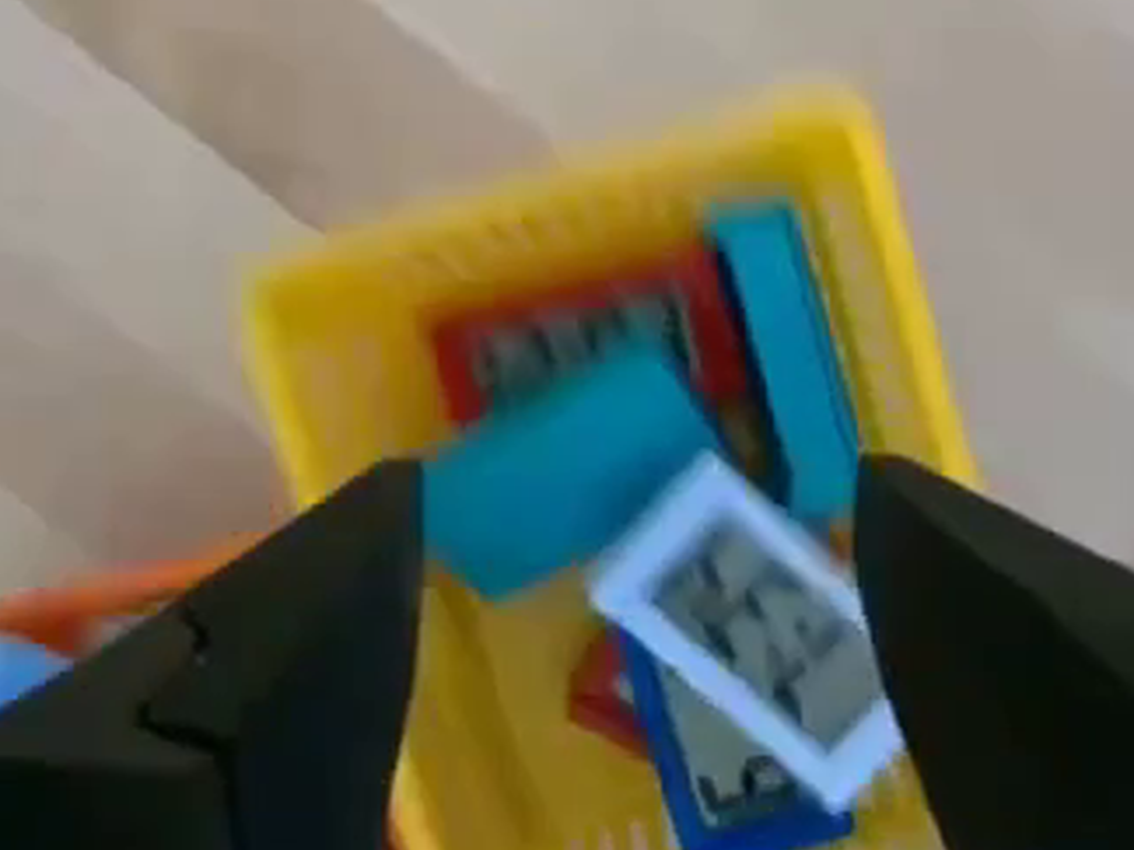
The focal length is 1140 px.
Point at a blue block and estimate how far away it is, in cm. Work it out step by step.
Pixel: (754, 232)
Edges: (751, 208), (834, 515)
Size in pixels = sqrt((834 - 751)**2 + (515 - 208)**2) = 318 px
Actual size ~ 6.0 cm
Distance from the camera = focal length * actual size / size in pixels = 1140 * 6.0 / 318 = 21.5 cm
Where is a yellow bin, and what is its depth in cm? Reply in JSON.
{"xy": [530, 813], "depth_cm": 25.0}
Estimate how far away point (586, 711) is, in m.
0.240
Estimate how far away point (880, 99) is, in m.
0.244
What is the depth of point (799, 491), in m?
0.216
